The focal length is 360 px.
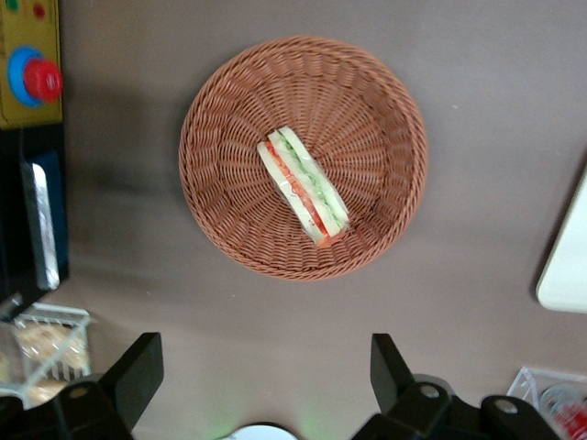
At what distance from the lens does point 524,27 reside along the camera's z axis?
40.5 centimetres

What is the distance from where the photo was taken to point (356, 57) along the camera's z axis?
0.374m

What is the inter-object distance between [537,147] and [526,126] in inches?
1.27

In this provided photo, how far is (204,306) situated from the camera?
57.4cm

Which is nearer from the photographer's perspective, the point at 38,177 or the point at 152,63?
the point at 38,177

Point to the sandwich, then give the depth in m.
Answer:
(304, 186), 0.398 m

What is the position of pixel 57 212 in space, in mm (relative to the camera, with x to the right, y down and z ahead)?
(-291, -15, 431)

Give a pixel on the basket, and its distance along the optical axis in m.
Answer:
(220,220), 0.474 m

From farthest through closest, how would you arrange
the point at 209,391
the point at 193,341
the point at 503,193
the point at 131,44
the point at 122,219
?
the point at 209,391, the point at 193,341, the point at 122,219, the point at 503,193, the point at 131,44

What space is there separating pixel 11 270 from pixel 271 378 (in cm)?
42.2

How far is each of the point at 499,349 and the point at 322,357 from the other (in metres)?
0.293

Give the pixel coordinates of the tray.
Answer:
(563, 257)

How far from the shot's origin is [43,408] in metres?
0.105

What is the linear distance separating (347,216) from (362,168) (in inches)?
4.07

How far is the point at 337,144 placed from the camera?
445 millimetres

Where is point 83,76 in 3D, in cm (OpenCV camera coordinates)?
(-26.6, -18.5, 44.1)

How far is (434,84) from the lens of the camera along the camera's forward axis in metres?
0.431

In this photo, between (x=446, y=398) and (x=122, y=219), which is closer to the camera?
(x=446, y=398)

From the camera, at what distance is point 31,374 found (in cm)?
60.9

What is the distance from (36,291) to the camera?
1.469ft
